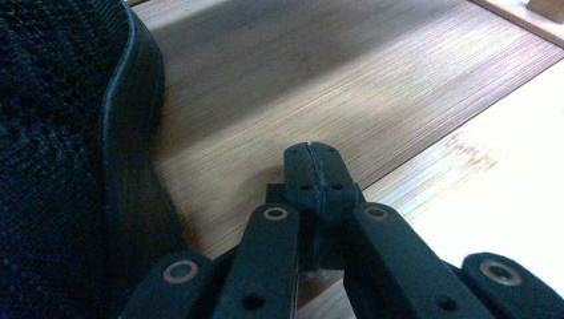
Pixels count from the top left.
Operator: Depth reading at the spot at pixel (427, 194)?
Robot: 0.11 metres.
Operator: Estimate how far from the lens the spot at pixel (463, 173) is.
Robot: 0.11 metres.
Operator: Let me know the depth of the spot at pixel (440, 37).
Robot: 0.15 metres.
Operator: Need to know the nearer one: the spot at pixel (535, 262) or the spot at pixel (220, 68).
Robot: The spot at pixel (535, 262).
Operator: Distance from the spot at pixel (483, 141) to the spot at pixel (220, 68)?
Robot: 0.13 metres.
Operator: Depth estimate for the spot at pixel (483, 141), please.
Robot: 0.12 metres.
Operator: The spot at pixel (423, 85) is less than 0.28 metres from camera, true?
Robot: Yep.
